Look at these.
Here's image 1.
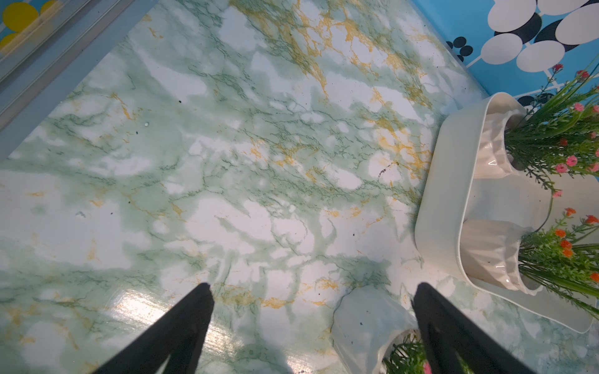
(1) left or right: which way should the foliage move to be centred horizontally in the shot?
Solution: Left
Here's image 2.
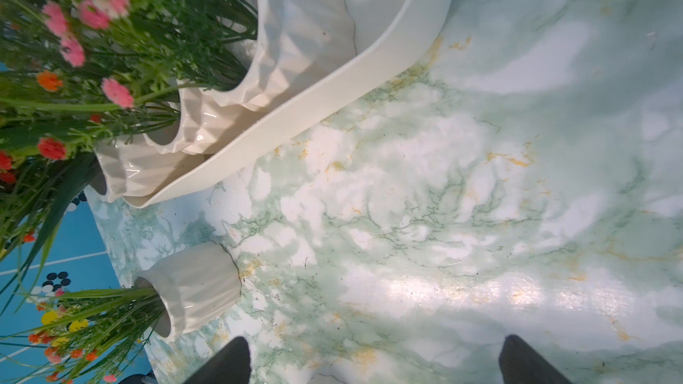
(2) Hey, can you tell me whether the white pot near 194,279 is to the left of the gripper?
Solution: Yes
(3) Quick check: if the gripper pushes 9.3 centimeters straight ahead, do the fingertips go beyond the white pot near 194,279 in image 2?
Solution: No
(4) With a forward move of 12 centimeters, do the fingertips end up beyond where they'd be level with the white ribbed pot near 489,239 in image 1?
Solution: No
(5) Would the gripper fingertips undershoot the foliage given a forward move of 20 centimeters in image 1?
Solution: No
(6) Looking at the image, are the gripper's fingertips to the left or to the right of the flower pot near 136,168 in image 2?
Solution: Right
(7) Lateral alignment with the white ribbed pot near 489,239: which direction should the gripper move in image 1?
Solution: Right
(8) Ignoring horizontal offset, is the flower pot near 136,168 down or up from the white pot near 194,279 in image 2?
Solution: Up
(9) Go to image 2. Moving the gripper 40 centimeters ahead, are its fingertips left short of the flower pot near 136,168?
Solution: No
